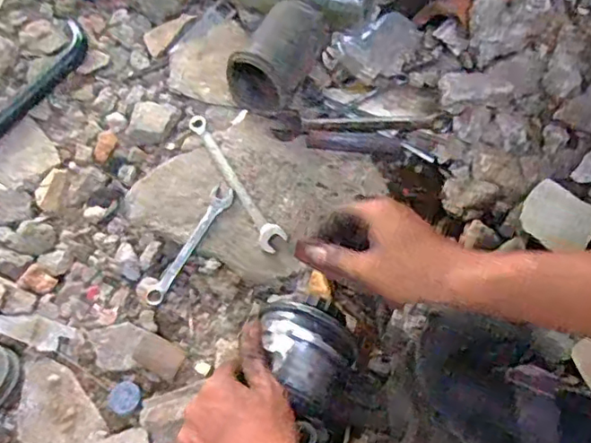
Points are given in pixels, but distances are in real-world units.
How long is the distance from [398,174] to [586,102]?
0.216m

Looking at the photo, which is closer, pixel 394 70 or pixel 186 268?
pixel 186 268

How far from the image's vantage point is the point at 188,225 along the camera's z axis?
62.1cm

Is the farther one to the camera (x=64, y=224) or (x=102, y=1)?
(x=102, y=1)

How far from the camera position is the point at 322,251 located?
0.482 metres

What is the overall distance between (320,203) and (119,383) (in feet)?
0.884

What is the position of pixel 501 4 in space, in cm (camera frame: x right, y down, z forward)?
(23.0, -24.2, 65.2)

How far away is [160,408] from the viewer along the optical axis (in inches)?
21.03

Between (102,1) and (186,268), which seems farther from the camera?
(102,1)

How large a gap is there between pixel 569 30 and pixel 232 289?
1.594 feet

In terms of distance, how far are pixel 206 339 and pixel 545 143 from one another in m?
0.408

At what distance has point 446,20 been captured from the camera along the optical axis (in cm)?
67.4

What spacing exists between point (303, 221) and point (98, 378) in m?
0.257

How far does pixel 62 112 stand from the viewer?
69.8cm

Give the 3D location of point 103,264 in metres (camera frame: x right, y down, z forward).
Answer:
(-0.205, 0.047, 0.623)

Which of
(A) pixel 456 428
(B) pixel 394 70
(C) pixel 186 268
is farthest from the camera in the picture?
(B) pixel 394 70

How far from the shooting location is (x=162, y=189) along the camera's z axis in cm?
63.8

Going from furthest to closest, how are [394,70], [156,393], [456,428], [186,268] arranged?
[394,70] > [186,268] > [156,393] > [456,428]

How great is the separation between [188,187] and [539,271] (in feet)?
1.234

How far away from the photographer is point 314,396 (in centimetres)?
47.0

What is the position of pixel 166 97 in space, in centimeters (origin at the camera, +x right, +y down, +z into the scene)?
(-15.5, -14.9, 69.9)

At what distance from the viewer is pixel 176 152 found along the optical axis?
670 mm

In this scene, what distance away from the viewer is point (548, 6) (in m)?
0.669
